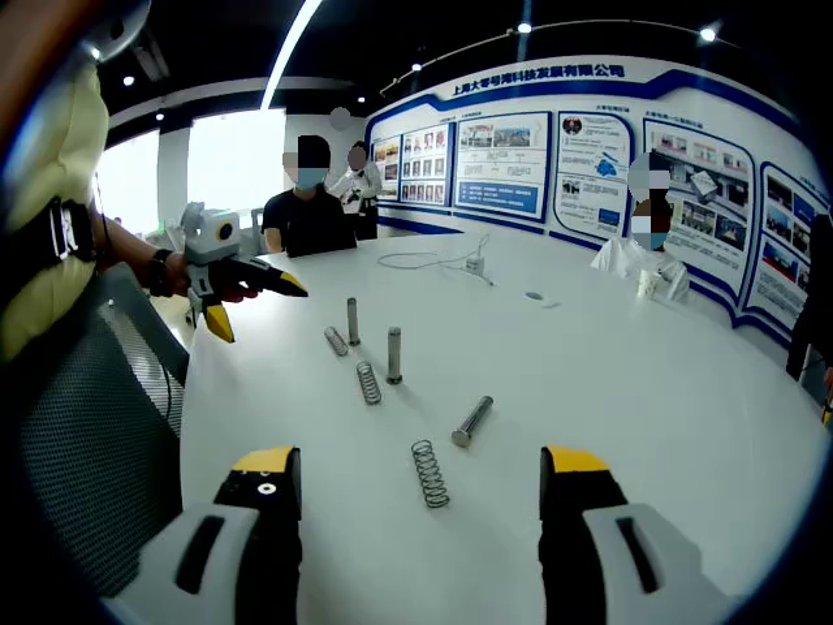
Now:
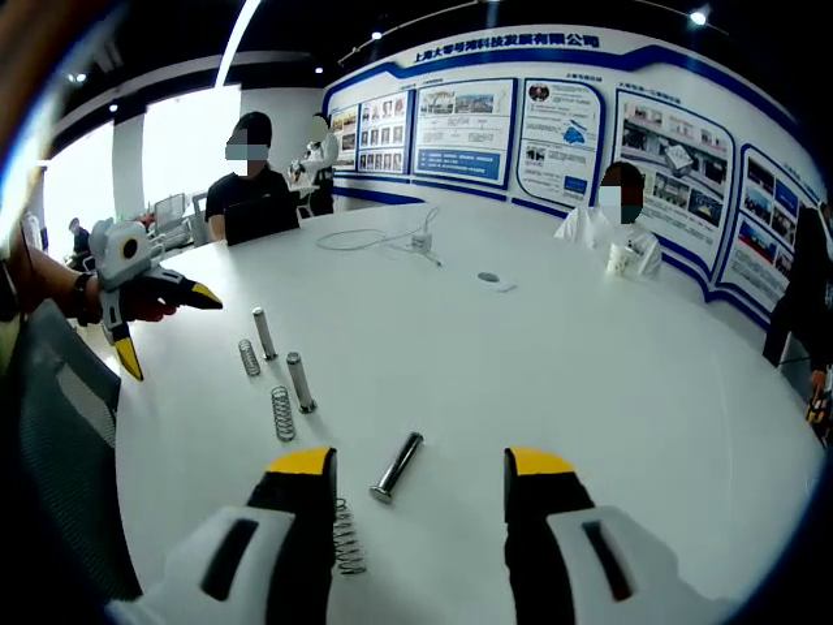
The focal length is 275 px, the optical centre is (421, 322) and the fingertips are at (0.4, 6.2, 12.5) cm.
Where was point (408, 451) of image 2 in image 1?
[483, 407]
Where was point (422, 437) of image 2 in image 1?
[493, 400]
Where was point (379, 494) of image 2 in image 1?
[461, 436]
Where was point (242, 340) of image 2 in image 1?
[328, 327]
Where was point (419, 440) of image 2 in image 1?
[490, 403]
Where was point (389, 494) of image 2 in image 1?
[469, 436]
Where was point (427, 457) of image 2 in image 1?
[496, 415]
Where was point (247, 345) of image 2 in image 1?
[333, 331]
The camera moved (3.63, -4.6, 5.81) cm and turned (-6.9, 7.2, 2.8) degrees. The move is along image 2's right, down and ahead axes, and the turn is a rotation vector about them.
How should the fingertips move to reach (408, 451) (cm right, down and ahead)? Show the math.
In image 1: (483, 407)
Lens distortion: small
Without the rotation = (483, 407) rotated by (6.9, -7.2, -2.8) degrees = (449, 368)
Disparity in y = 368 - 451 = -83 px
Pixels from centre = 368 - 322 = 46 px
Depth = (focal length · move down - pixels from centre · move ahead) / disparity = (275 · (-4.6) - 46 · 5.81) / (-83) = (-1265 - 267.26) / (-83) = -1532.26 / (-83) = 18.5 cm
Right of the camera ≈ -0.9 cm
Down from the camera ≈ 9.5 cm
From the fingertips = (right, down, depth) - fingertips = (-0.9, 9.5, 18.5) - (0.4, 6.2, 12.5) = (-1.3, 3.3, 6.0) cm
Is that point where the fingertips would close? no
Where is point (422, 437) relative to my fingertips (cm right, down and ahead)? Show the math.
In image 1: (493, 400)
Lens distortion: small
Without the rotation = (493, 400) rotated by (6.9, -7.2, -2.8) degrees = (458, 361)
Disparity in y = 361 - 437 = -76 px
Pixels from centre = 361 - 322 = 39 px
Depth = (focal length · move down - pixels from centre · move ahead) / disparity = (275 · (-4.6) - 39 · 5.81) / (-76) = (-1265 - 226.59) / (-76) = -1491.59 / (-76) = 19.6 cm
Right of the camera ≈ 0.1 cm
Down from the camera ≈ 8.7 cm
From the fingertips = (right, down, depth) - fingertips = (0.1, 8.7, 19.6) - (0.4, 6.2, 12.5) = (-0.3, 2.5, 7.1) cm
Is that point where the fingertips would close? no
